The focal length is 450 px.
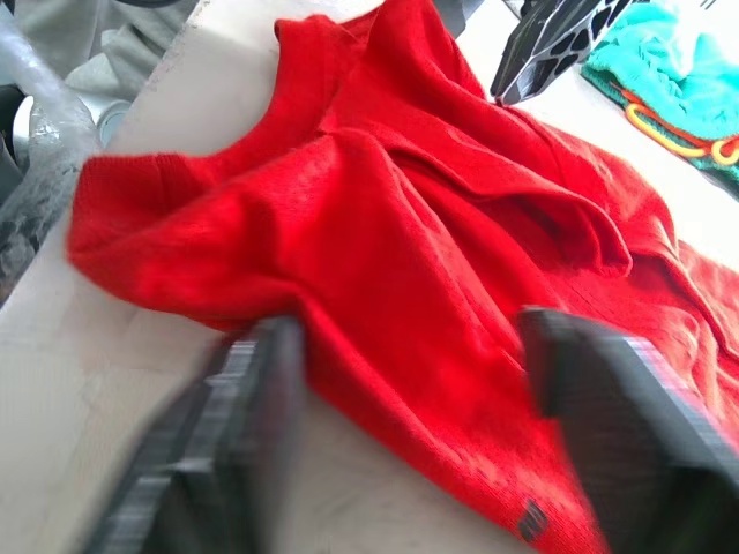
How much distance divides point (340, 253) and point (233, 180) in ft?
0.094

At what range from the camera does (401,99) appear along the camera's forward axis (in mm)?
167

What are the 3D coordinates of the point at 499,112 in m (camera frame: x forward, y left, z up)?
(0.166, -0.048, 0.060)

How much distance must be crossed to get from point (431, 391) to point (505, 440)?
0.067 feet

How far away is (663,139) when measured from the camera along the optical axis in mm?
325

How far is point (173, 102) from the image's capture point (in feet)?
0.459

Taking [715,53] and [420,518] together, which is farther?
[715,53]

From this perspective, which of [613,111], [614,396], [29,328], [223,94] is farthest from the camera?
[613,111]

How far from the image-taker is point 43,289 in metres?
0.092

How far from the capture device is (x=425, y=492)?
0.098 m

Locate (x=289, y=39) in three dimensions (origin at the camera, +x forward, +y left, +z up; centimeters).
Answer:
(17.8, 3.2, 9.3)

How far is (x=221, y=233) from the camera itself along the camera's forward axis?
0.093 m

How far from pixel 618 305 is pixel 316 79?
143 mm

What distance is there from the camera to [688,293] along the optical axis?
186 millimetres

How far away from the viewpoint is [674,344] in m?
0.169

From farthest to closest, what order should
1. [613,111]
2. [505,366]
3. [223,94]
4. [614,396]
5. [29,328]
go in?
[613,111] → [223,94] → [505,366] → [29,328] → [614,396]

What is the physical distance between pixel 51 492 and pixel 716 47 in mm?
493

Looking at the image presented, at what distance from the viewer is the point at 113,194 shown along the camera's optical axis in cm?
9.9

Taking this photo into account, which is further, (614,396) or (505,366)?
(505,366)

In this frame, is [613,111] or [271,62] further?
[613,111]

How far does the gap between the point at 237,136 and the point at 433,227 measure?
6.9cm

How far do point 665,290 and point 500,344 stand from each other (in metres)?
0.116

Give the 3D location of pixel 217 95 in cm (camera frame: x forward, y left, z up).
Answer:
(14.9, 5.0, 6.0)
